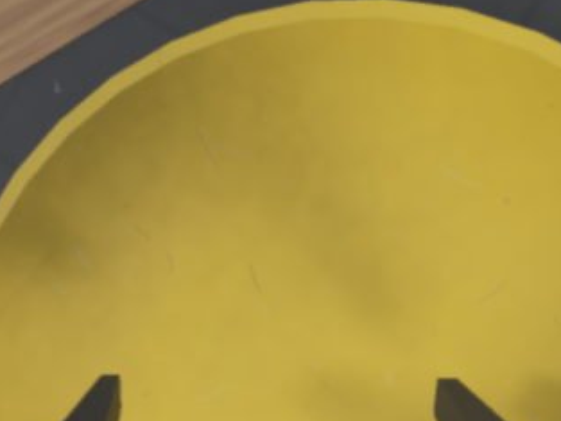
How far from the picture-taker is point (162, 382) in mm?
151

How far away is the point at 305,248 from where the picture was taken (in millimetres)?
150

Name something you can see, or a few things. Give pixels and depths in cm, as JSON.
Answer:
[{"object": "bowl", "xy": [362, 276], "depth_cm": 14.7}]

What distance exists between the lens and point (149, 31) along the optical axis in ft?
0.547

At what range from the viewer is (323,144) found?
145mm

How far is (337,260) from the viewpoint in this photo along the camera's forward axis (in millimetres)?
148

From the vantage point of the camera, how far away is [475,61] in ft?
0.416

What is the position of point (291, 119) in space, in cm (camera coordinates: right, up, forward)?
(0.2, 1.7, 14.2)

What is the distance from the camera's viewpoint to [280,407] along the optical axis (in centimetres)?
14.6

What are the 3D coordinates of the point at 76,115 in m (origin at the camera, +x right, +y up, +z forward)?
(-0.036, 0.017, 0.133)

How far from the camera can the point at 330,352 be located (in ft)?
0.478
